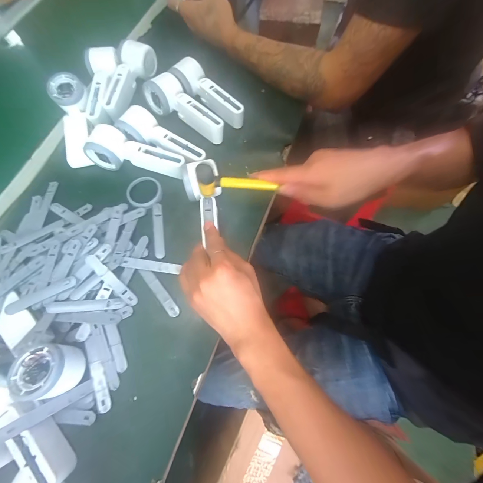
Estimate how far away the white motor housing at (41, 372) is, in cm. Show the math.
Endpoints: (7, 385), (85, 360)
Real size ≈ 10.0 cm
Size in pixels = sqrt((85 - 7)^2 + (385 - 360)^2) = 82 px
Focal length ≈ 240 px
Distance from the camera = focal length * real size / size in pixels = 240 * 10.0 / 82 = 29.3 cm
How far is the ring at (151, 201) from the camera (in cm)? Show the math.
Endpoints: (126, 192), (162, 192)
Real size ≈ 6.1 cm
Size in pixels = 162 - 126 = 36 px
Distance from the camera = focal length * real size / size in pixels = 240 * 6.1 / 36 = 40.7 cm
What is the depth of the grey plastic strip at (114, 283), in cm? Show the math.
Endpoints: (86, 256), (135, 304)
Real size ≈ 9.9 cm
Size in pixels = sqrt((135 - 86)^2 + (304 - 256)^2) = 69 px
Distance from the camera = focal length * real size / size in pixels = 240 * 9.9 / 69 = 34.4 cm
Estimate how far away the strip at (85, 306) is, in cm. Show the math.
Endpoints: (45, 308), (125, 303)
Real size ≈ 11.3 cm
Size in pixels = sqrt((125 - 45)^2 + (308 - 303)^2) = 80 px
Distance from the camera = focal length * real size / size in pixels = 240 * 11.3 / 80 = 33.9 cm
